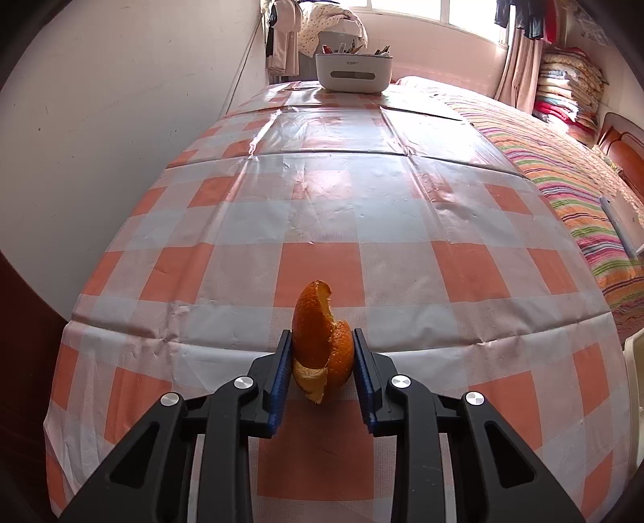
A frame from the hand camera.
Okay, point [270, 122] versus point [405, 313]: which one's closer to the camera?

point [405, 313]

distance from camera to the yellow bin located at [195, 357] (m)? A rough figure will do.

yellow bin not visible

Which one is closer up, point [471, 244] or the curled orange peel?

the curled orange peel

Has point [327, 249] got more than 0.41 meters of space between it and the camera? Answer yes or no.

no

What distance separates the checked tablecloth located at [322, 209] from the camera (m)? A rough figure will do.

0.21 meters

